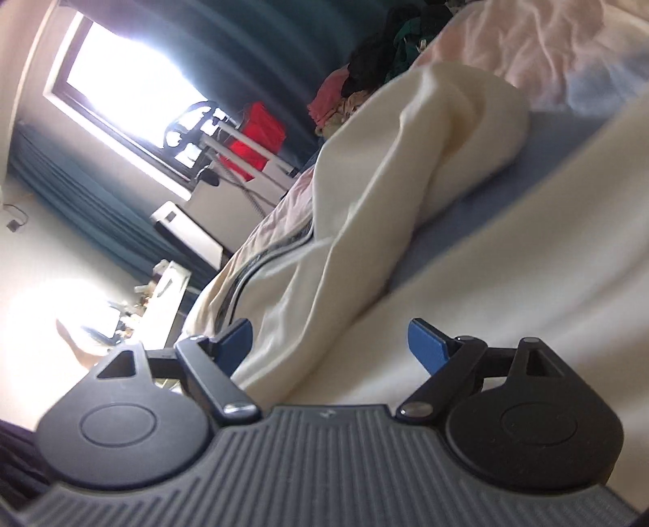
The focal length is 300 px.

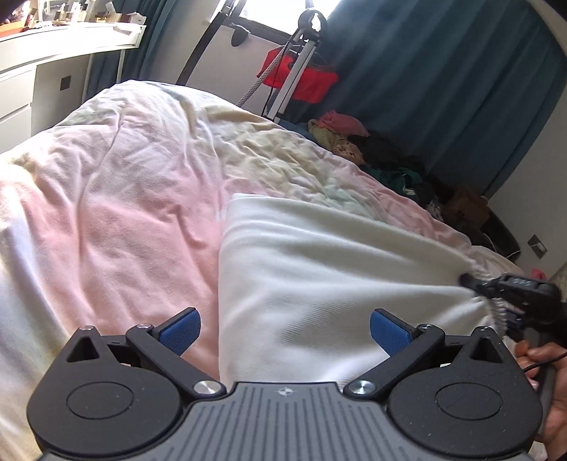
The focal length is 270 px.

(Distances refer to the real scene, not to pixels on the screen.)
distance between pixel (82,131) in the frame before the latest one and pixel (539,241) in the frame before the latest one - 221.5cm.
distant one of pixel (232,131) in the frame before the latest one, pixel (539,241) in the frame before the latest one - Pixel (232,131) in the frame before the latest one.
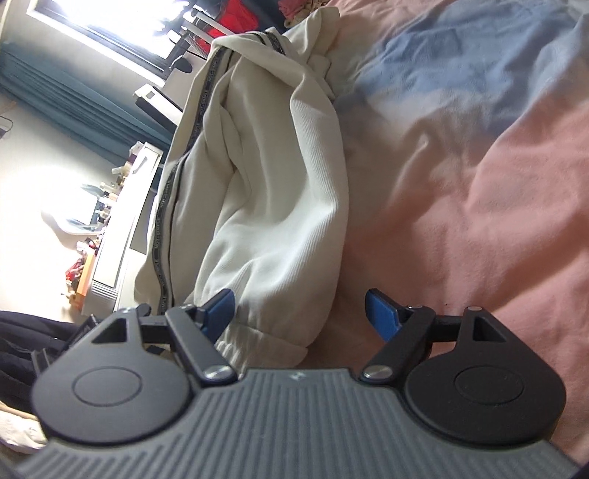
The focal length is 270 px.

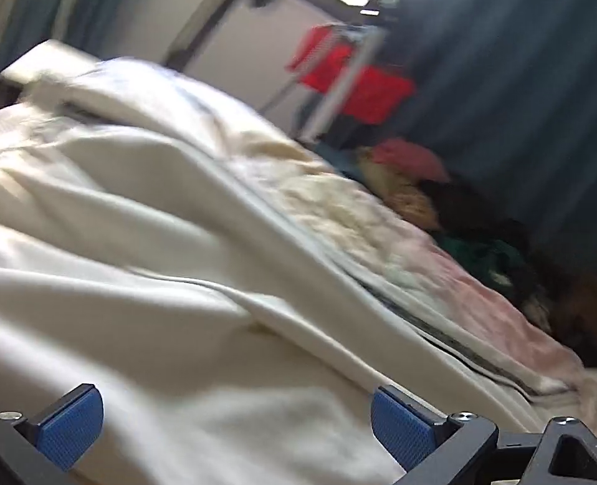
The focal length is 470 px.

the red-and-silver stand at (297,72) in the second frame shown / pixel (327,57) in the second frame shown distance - 51.2cm.
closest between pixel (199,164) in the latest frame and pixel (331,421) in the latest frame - Pixel (331,421) in the latest frame.
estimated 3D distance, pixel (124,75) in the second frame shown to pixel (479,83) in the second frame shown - 232.8cm.
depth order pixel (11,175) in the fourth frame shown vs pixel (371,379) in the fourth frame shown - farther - Pixel (371,379) in the fourth frame shown.
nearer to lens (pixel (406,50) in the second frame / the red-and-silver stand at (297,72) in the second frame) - The red-and-silver stand at (297,72) in the second frame.
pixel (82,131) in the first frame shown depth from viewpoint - 133.3cm.
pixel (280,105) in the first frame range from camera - 134.6cm.
